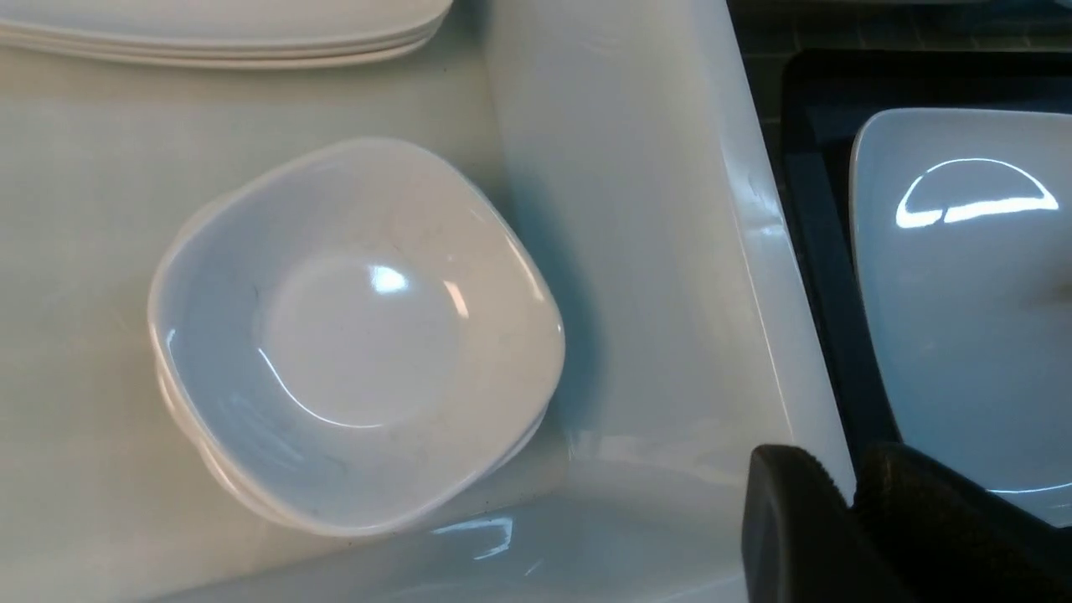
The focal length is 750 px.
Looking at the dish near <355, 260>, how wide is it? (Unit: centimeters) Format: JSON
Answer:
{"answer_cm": 12.9}
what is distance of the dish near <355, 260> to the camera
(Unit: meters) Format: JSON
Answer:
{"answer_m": 0.288}
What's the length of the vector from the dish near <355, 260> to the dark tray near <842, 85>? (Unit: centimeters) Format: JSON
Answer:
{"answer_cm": 31.9}
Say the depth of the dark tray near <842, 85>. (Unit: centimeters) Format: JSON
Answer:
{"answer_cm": 44.9}
